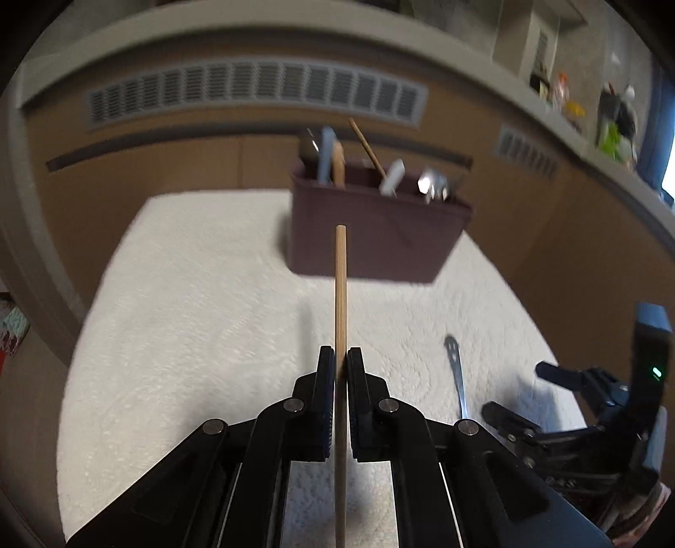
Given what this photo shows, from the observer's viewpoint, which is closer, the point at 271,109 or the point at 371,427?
the point at 371,427

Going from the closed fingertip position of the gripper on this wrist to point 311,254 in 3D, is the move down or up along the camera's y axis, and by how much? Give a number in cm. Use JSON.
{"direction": "up", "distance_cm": 6.5}

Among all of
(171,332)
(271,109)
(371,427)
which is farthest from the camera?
(271,109)

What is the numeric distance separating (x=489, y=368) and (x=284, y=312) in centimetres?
21.5

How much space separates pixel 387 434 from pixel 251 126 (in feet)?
1.386

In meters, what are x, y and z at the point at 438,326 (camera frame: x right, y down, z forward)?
(0.106, 0.043, 0.258)

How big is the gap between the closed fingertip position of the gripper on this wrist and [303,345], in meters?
0.089

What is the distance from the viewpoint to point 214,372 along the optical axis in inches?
7.01

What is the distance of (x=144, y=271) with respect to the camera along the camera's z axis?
9.11 inches

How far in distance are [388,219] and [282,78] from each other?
0.915ft

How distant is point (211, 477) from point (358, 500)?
13.5cm

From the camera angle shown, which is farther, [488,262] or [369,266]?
[488,262]

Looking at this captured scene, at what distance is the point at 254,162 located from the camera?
1.225ft

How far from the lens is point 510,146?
1.378 feet

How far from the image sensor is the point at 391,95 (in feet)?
1.084

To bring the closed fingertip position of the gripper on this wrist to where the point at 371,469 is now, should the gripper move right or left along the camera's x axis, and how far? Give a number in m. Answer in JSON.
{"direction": "right", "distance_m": 0.023}

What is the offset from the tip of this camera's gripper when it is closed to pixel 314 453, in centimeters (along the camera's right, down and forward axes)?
(-0.7, 1.4, -6.7)

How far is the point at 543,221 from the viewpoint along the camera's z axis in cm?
60.6

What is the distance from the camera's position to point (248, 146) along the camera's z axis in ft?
1.157

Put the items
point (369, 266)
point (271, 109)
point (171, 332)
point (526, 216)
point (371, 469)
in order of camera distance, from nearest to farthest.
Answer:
1. point (371, 469)
2. point (171, 332)
3. point (369, 266)
4. point (271, 109)
5. point (526, 216)

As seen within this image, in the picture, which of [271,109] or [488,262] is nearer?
[271,109]

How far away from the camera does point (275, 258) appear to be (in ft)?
0.937

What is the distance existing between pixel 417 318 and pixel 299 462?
0.181 m

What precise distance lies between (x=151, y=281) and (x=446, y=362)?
0.311 m

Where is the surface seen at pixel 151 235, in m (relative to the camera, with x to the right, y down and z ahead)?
(-0.248, -0.066, 0.275)

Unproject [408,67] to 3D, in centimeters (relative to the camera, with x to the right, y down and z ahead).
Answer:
(11.3, -35.0, 29.6)

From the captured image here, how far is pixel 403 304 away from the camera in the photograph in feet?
0.892
